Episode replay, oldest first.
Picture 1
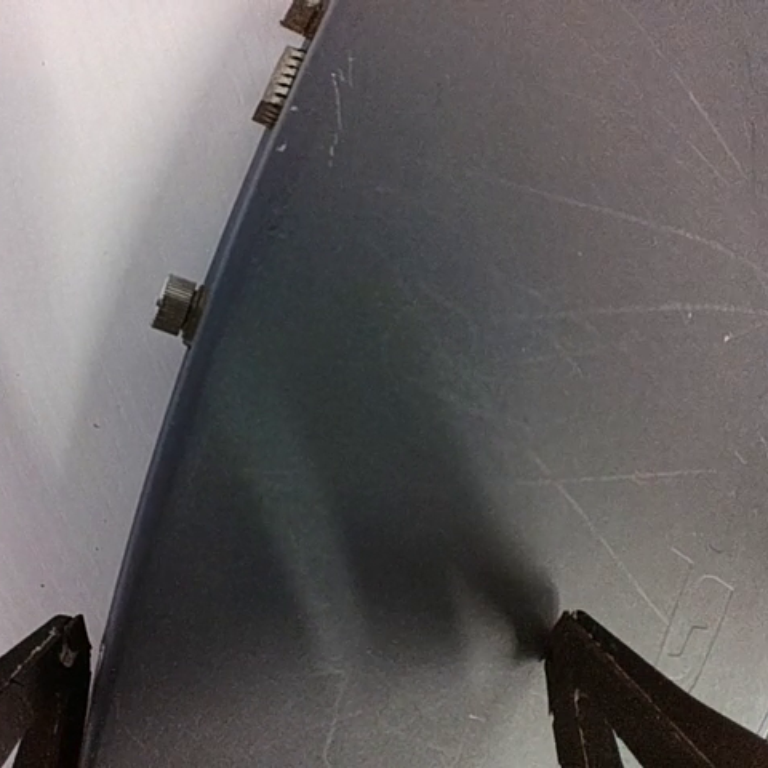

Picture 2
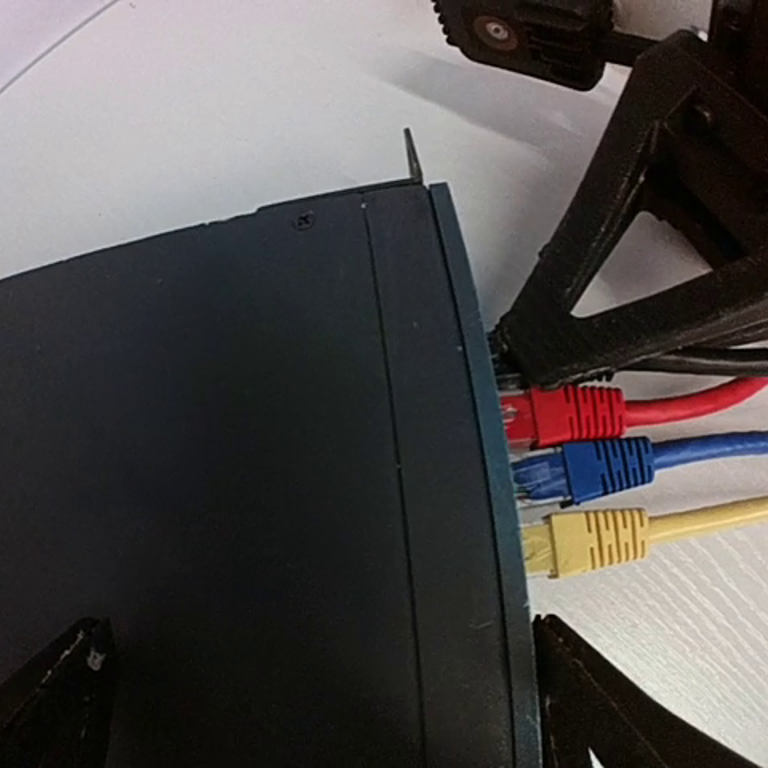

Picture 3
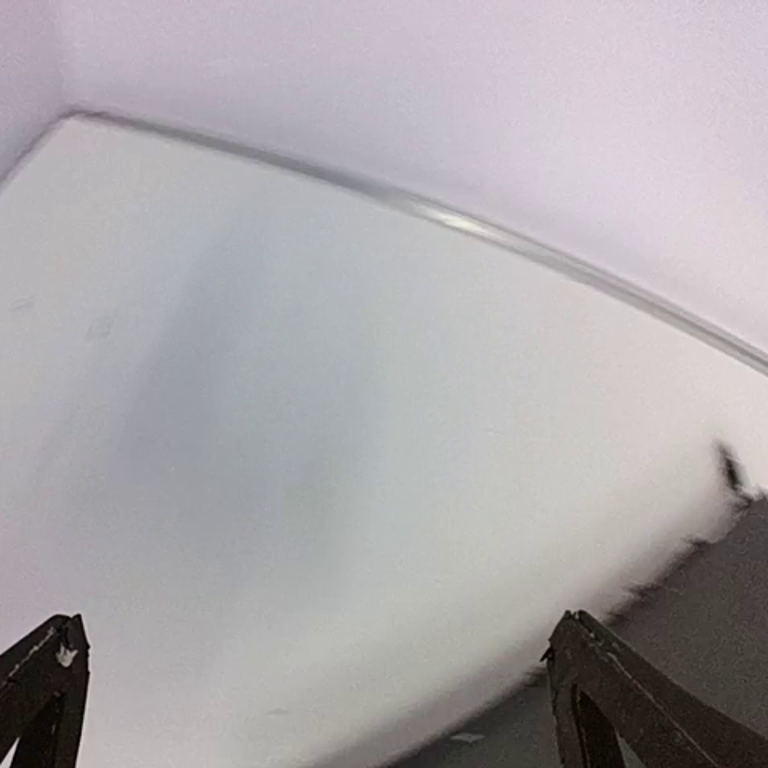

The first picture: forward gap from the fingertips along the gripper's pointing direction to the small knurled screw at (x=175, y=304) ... 2.5 cm.
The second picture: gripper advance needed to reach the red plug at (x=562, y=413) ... 3.2 cm.
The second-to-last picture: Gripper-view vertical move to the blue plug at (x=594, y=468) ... Up.
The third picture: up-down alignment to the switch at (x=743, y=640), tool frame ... Down 19.0 cm.
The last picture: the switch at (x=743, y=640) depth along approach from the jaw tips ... 10.1 cm.
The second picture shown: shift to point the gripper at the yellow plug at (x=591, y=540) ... Right 5.5 cm, up 1.6 cm.
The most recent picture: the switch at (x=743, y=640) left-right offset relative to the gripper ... Right 29.1 cm.
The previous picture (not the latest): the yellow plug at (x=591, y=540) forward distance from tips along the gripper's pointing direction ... 1.2 cm.
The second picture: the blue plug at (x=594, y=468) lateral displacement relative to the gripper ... Right 5.8 cm.
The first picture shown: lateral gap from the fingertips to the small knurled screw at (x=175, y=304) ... Left 2.4 cm.
